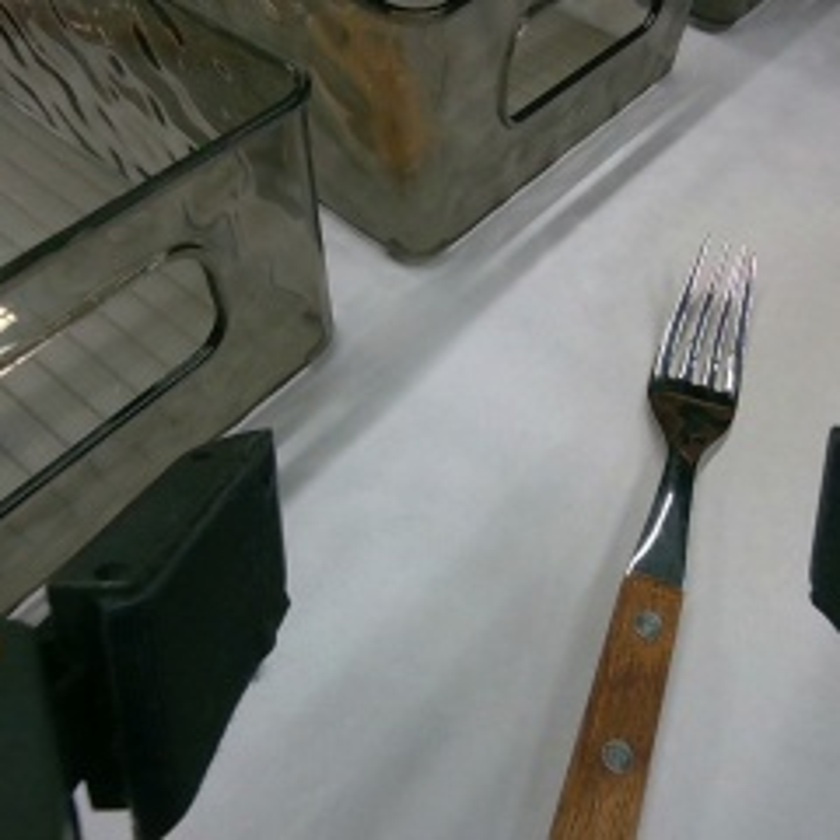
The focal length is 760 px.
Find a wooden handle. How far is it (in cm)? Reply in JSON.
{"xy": [600, 803], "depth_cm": 14.0}
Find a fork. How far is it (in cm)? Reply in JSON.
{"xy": [705, 344], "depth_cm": 21.6}
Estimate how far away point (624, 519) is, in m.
0.184
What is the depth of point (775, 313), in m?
0.225
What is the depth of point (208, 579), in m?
0.076
